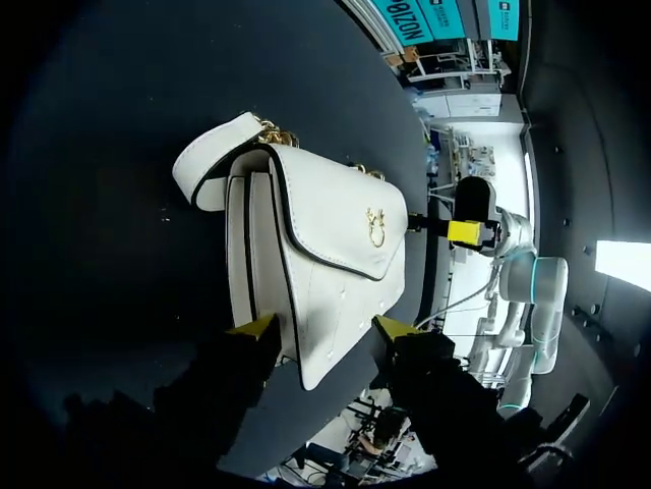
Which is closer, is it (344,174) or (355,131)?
(344,174)

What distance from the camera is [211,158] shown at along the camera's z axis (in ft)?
0.284

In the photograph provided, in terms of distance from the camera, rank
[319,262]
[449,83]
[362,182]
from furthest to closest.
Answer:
[449,83], [362,182], [319,262]

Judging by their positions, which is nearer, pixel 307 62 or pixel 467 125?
pixel 307 62

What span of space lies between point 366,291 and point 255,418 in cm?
15.7

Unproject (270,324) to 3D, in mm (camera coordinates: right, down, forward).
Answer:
(-27, 40, 99)

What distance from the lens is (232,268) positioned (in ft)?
0.394

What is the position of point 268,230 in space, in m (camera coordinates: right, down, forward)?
(-0.029, -0.006, 0.107)

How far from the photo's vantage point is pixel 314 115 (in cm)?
19.0

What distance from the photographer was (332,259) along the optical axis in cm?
12.1

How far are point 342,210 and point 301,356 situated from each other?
8.6cm

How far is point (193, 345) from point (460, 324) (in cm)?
477.1

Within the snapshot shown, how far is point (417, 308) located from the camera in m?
0.617

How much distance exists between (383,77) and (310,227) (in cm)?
45.5

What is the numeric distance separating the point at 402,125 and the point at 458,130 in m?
4.319

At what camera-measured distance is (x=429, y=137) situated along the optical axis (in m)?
3.449

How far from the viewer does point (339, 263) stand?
0.127m

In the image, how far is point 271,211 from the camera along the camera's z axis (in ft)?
0.342

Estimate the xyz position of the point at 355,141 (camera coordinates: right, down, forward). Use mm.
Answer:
(40, -132, 257)

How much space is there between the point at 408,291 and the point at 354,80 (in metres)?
0.465

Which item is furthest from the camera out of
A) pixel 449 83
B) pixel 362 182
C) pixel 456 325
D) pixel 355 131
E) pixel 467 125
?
pixel 456 325

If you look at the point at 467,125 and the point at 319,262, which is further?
the point at 467,125

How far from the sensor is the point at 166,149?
3.51 inches
